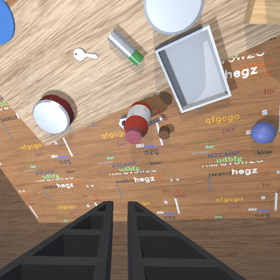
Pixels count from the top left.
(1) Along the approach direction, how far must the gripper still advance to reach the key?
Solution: That'd be 40.3 cm.
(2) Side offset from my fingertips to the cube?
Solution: I'd say 20.1 cm to the right.
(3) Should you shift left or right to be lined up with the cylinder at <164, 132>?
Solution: It's right for the cylinder at <164, 132>.
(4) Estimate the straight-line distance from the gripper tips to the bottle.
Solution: Around 34.6 cm, I'd say.
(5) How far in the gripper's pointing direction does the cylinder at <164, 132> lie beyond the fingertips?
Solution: 40.3 cm along the approach axis.
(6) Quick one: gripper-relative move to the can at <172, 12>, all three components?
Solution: About 6.3 cm to the right, 12.2 cm up and 24.7 cm forward.
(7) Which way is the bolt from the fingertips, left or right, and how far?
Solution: 6.8 cm to the right to line up with the bolt.
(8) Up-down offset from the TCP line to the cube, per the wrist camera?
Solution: Roughly 13.3 cm up.
